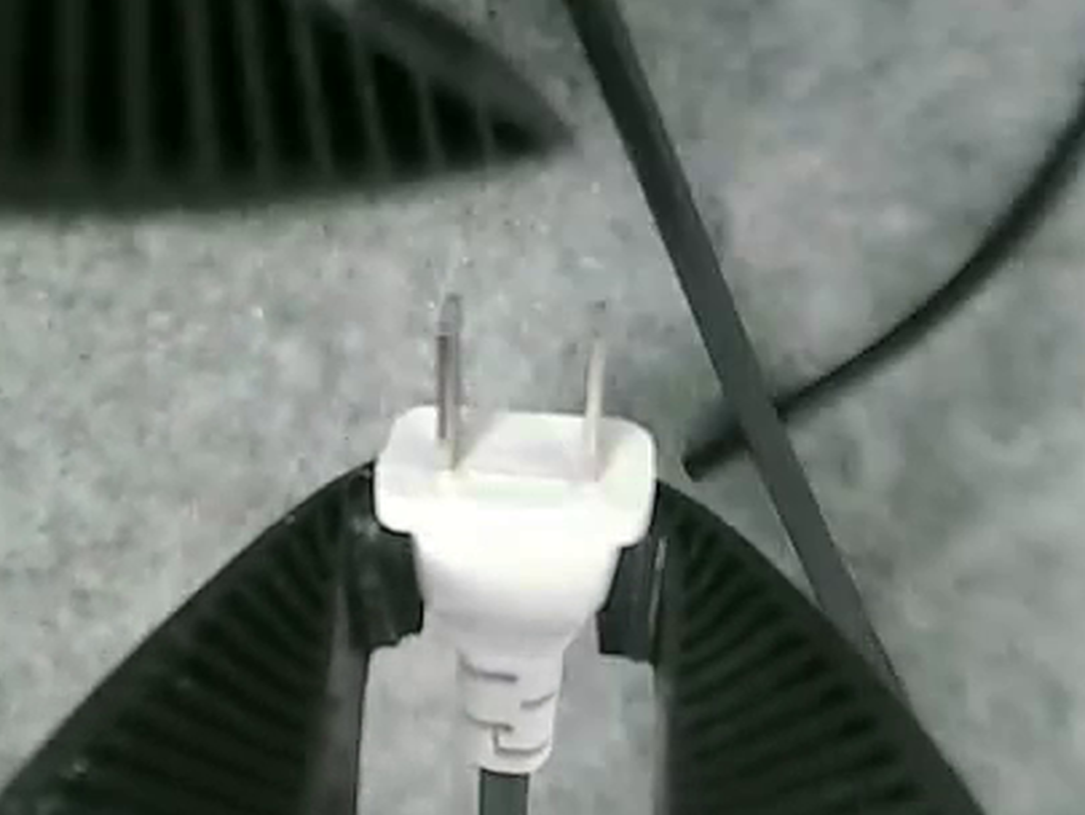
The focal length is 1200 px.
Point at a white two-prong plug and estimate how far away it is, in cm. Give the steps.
Pixel: (518, 505)
Edges: (375, 484), (609, 586)
Size in pixels = √((609 − 375)² + (586 − 484)²) = 255 px
Actual size ≈ 2.4 cm
Distance from the camera = focal length × actual size / size in pixels = 1200 × 2.4 / 255 = 11.3 cm
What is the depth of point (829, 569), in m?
0.179
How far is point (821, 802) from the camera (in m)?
0.084
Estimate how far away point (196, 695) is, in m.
0.091
